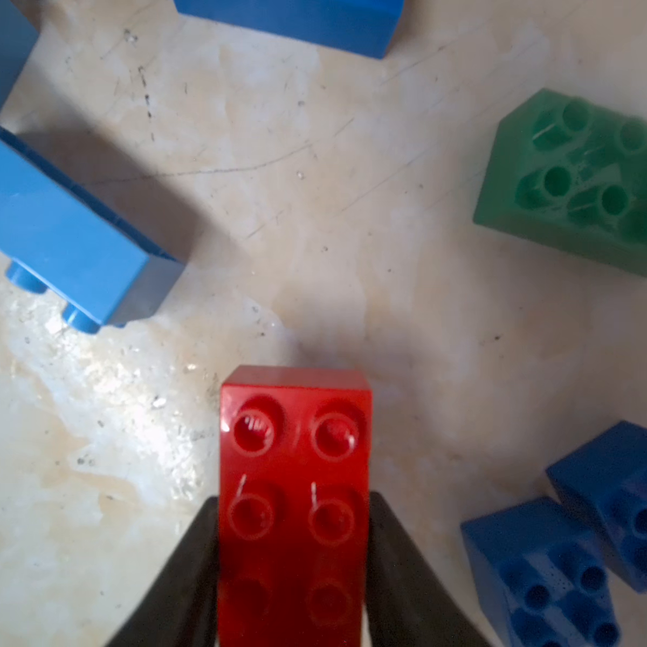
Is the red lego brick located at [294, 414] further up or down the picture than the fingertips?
Up.
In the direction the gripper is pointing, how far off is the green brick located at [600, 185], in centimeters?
4.1 cm.
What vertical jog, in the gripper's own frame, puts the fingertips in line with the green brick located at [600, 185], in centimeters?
7.4 cm up.
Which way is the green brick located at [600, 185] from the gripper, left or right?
Right.
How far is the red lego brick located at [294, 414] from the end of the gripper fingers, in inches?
1.4 in.
